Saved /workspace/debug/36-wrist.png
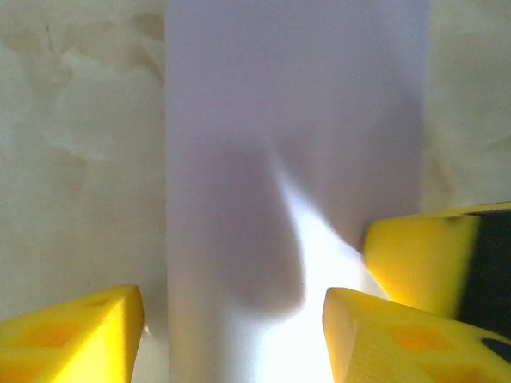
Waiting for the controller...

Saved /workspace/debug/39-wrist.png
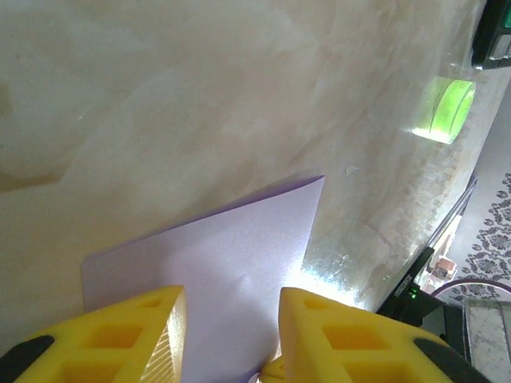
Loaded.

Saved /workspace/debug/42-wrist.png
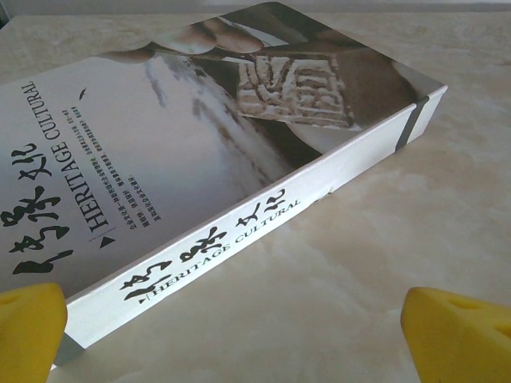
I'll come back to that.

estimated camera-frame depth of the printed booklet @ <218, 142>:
7 inches
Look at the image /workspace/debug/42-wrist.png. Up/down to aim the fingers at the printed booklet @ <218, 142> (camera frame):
up
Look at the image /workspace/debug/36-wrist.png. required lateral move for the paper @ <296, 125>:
right
